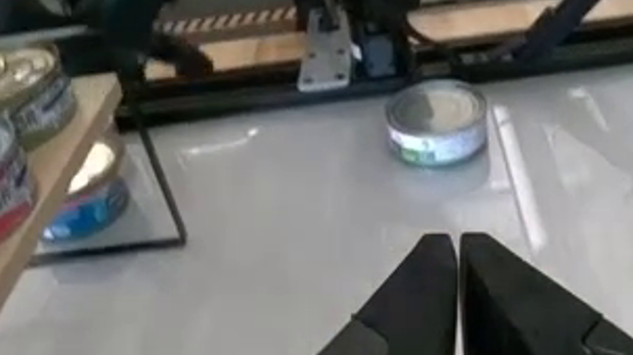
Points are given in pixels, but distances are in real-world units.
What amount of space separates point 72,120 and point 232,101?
27.8 cm

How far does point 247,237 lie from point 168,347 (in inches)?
4.16

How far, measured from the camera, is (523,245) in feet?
1.509

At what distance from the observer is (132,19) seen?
1.676 ft

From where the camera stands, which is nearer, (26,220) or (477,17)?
(26,220)

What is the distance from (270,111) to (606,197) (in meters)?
0.330

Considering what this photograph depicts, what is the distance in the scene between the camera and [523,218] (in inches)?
18.93

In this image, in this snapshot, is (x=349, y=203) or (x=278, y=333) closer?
(x=278, y=333)

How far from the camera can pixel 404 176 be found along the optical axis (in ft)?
1.795

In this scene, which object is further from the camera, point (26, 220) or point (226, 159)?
point (226, 159)

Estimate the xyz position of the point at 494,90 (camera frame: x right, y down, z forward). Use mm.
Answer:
(168, -82, 623)

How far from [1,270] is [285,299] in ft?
0.660

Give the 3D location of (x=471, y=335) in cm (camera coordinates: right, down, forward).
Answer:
(2.1, 2.1, 9.0)

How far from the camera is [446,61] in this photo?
65.5 cm

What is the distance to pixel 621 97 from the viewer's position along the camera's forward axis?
577 mm

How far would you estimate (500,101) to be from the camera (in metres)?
0.608

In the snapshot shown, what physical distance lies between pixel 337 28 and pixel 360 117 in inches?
6.57

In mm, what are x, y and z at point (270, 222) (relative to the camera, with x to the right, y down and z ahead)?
(-34, 34, 534)

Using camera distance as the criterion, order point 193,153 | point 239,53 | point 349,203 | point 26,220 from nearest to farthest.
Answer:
point 26,220 < point 349,203 < point 193,153 < point 239,53

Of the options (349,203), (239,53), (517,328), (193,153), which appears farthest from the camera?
(239,53)

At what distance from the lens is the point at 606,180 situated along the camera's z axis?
1.618 ft

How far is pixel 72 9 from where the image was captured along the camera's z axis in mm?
509

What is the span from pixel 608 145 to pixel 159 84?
1.479 ft
